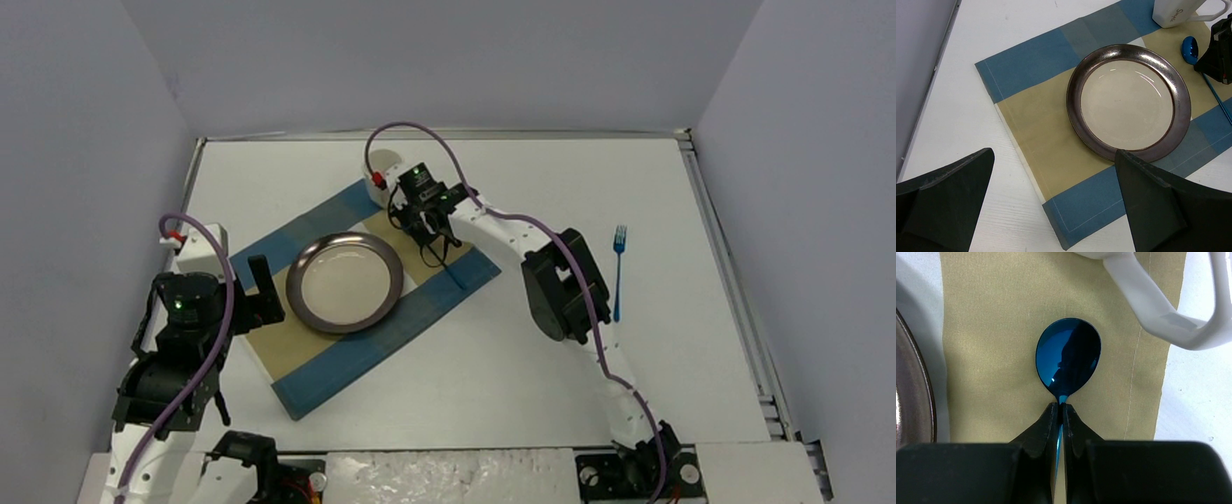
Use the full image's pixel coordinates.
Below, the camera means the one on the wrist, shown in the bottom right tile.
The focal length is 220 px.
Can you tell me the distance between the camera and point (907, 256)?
0.115m

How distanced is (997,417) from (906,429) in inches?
2.02

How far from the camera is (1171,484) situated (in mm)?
30

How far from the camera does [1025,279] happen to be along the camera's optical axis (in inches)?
4.99

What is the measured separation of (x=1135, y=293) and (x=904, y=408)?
0.134 metres

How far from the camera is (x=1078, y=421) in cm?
10.3

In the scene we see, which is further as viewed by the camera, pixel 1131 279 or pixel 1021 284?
pixel 1021 284

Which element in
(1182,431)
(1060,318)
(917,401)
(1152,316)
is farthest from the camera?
(1182,431)

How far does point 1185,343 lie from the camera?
0.067 meters

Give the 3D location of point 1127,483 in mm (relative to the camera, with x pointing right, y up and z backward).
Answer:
(9, -14, -30)

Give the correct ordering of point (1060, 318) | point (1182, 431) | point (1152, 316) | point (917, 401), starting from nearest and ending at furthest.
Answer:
point (1152, 316)
point (917, 401)
point (1060, 318)
point (1182, 431)

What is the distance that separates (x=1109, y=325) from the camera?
0.141 metres

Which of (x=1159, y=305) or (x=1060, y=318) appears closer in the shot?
(x=1159, y=305)

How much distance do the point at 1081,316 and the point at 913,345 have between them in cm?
9.5

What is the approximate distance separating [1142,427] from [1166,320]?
0.106m

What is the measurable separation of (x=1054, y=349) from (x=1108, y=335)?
1.51 inches

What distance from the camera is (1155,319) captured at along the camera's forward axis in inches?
3.28

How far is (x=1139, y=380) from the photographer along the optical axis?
0.154 m

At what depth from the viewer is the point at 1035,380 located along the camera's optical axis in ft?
0.469

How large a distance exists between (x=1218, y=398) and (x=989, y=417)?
6.83 inches

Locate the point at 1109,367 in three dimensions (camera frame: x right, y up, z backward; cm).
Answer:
(3.1, 0.7, -14.9)

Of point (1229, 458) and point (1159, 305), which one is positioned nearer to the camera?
point (1159, 305)

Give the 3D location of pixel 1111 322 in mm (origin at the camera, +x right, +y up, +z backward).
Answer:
(31, 36, -141)
